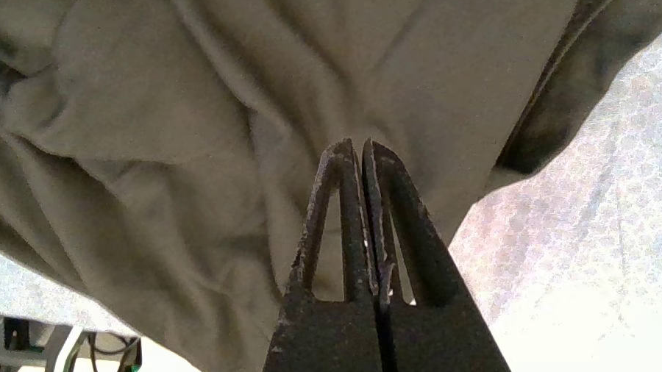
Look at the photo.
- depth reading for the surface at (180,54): 0.158 meters
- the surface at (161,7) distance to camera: 0.153 meters
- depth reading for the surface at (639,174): 0.201 meters
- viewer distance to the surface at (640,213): 0.208 meters
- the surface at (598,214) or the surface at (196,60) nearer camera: The surface at (196,60)
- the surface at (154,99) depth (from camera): 0.160 meters
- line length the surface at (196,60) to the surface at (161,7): 0.020 meters
